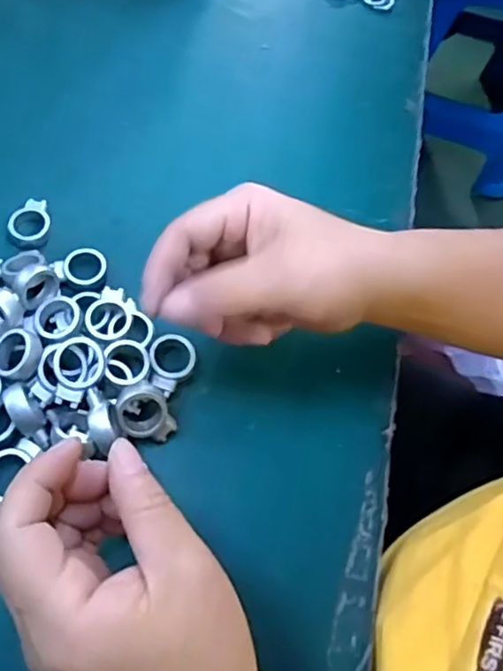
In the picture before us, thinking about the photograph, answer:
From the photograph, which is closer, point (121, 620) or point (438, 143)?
point (121, 620)

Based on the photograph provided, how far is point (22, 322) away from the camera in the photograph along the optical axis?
1.067 ft

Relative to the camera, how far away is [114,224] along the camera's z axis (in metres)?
0.38

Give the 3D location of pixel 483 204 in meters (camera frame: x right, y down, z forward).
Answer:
(0.501, -0.297, 1.423)

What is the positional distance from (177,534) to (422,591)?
0.13 meters

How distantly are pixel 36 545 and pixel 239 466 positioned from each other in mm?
143

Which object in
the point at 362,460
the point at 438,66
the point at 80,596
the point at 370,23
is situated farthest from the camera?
the point at 438,66

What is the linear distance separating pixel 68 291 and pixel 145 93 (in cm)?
19.2

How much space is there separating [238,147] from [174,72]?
0.291ft

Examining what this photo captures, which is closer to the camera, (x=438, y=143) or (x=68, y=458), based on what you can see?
(x=68, y=458)

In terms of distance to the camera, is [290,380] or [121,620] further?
[290,380]

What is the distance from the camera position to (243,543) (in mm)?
321

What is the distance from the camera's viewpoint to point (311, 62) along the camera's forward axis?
50.2cm

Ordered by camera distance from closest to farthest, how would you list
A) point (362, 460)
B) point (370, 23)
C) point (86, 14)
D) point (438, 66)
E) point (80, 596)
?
point (80, 596), point (362, 460), point (86, 14), point (370, 23), point (438, 66)

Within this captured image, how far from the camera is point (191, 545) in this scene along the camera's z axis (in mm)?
233

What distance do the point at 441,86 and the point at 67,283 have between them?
1473 mm

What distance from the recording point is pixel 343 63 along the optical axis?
509 mm

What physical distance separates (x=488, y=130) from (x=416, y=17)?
867 millimetres

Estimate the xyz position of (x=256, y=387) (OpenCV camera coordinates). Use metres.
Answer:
(0.001, 0.027, 0.358)

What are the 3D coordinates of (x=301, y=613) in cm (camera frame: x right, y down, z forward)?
(1.9, 12.3, 31.2)

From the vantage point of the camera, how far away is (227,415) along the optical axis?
34.7 centimetres

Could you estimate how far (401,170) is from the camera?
1.509ft

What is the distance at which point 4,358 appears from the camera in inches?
12.23
